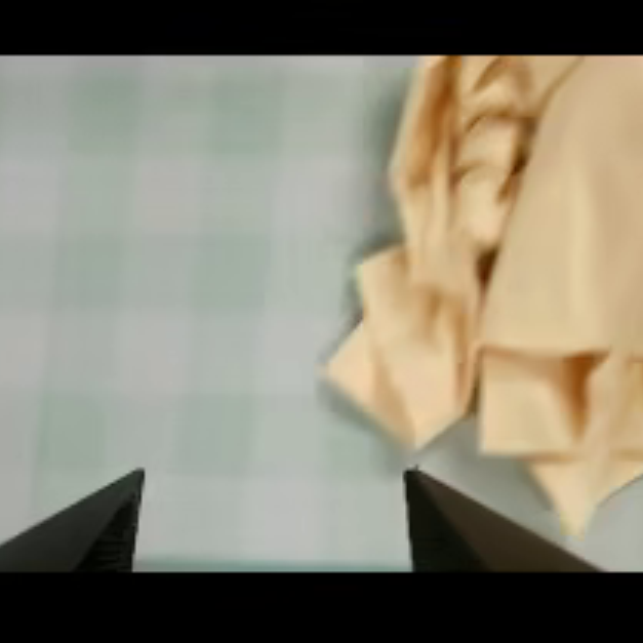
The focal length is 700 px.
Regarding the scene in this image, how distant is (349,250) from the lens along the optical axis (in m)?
0.389

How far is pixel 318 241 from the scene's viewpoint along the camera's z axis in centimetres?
39.0

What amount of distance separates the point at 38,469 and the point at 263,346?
14.2 cm

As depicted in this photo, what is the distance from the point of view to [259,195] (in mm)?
395

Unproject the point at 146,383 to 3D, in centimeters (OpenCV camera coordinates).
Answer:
(-9.7, 3.4, 38.2)

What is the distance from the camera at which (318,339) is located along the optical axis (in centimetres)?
38.4

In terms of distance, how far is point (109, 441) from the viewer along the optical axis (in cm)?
37.8

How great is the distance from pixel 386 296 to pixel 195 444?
12.9 centimetres

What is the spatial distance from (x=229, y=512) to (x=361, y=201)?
0.183 metres

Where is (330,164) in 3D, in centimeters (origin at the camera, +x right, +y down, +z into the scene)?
(0.5, -8.6, 39.4)

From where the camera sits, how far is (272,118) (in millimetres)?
399

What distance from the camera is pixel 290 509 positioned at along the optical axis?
37.2cm

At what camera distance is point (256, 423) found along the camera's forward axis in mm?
378

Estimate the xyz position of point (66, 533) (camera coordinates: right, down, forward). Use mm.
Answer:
(-53, 45, 143)

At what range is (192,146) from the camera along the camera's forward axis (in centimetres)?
39.9

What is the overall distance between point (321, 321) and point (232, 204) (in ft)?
0.271

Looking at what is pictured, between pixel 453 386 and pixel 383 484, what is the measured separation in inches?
2.66

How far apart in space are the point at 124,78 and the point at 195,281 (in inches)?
4.95
